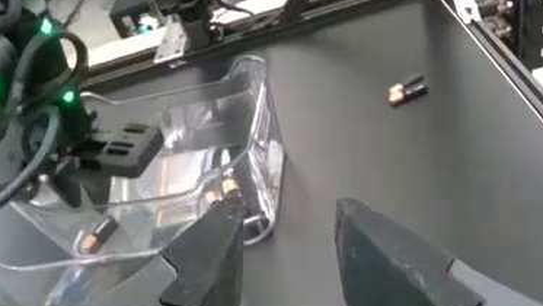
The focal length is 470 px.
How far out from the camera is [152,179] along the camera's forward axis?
22.75 inches

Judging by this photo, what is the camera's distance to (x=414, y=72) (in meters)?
0.605

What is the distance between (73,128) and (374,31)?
48.3 cm

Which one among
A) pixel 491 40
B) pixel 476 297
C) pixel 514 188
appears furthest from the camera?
pixel 491 40

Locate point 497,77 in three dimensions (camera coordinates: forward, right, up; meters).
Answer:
(0.550, 0.258, 0.086)

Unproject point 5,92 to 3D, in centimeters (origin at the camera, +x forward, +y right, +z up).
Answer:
(30.9, -18.1, 4.1)

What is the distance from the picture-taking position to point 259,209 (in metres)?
0.450

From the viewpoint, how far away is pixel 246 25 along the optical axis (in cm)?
82.1

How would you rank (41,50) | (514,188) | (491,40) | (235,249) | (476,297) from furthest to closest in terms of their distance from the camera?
(491,40) > (514,188) > (41,50) > (235,249) > (476,297)

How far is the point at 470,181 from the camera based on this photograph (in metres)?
0.449

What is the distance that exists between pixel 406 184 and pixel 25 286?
1.181 ft

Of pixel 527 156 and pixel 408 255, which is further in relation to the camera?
pixel 527 156

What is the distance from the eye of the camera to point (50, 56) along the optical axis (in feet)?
1.145

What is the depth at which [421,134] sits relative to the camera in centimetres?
51.3

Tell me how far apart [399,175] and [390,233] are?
40.6cm

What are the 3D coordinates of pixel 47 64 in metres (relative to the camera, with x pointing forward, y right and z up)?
(0.349, -0.172, 0.067)

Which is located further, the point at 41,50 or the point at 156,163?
the point at 156,163

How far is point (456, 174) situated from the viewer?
0.460 m

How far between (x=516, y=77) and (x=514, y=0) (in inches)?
10.31

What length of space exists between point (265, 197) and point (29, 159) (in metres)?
0.211

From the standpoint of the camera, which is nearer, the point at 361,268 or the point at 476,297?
the point at 476,297

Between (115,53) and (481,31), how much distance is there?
0.647 metres

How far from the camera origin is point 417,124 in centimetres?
52.7
